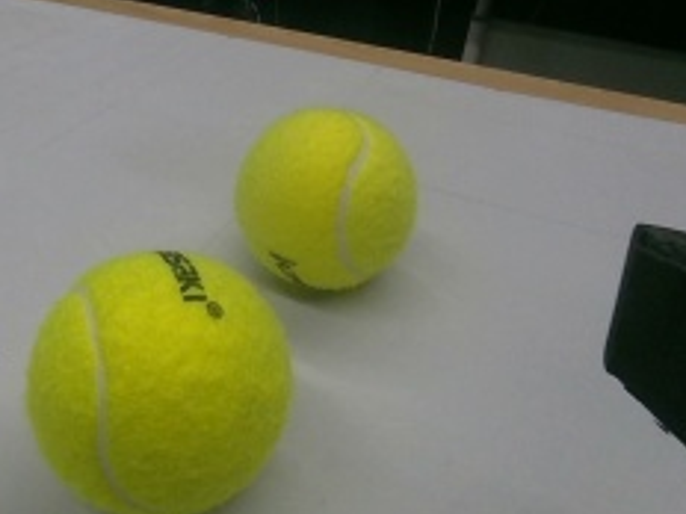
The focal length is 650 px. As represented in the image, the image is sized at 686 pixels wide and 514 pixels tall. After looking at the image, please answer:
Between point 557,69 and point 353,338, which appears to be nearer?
point 353,338

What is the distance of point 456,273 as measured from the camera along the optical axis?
0.270 m

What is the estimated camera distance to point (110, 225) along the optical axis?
264 millimetres

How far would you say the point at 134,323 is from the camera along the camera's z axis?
135mm

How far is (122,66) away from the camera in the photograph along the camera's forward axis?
40.7 cm

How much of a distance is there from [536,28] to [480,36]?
0.122 m

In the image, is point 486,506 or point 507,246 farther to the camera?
point 507,246

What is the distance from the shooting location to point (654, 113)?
0.465 meters

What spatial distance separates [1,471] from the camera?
0.168 m

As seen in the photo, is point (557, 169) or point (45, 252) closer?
point (45, 252)

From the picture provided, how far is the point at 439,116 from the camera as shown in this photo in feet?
1.287

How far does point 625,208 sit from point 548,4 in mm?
1287

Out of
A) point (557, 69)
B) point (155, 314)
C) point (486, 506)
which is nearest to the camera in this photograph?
point (155, 314)

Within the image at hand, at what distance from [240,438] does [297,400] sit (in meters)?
0.062

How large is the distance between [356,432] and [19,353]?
0.112 m

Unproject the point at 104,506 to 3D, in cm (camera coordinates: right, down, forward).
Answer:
(-5.5, 5.8, 14.4)

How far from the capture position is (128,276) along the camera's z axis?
14.4 centimetres

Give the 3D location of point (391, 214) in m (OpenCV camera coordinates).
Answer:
(0.015, -0.014, 0.218)

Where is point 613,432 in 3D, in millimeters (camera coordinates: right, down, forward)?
(81, 53, 214)

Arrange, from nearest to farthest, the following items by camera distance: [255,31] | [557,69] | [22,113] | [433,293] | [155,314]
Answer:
[155,314], [433,293], [22,113], [255,31], [557,69]

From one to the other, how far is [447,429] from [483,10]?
1.476 m

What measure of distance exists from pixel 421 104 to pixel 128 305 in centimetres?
30.1

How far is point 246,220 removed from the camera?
8.83 inches
